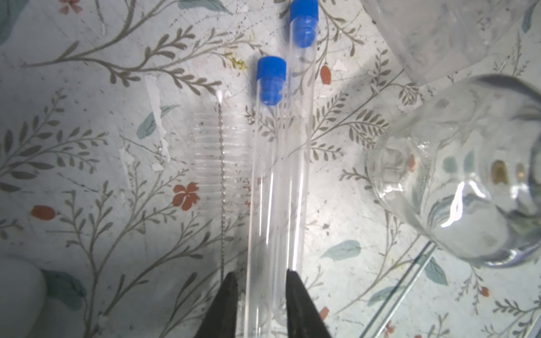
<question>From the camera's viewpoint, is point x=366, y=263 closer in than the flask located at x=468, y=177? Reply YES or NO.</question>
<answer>NO</answer>
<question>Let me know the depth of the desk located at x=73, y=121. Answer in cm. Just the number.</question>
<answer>9.5</answer>
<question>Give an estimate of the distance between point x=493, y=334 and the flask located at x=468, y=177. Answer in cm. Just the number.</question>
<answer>14.9</answer>
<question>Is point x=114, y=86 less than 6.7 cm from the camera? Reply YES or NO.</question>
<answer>NO</answer>
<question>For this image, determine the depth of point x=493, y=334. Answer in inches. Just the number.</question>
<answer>6.2</answer>
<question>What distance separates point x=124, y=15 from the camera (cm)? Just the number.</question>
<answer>10.0</answer>
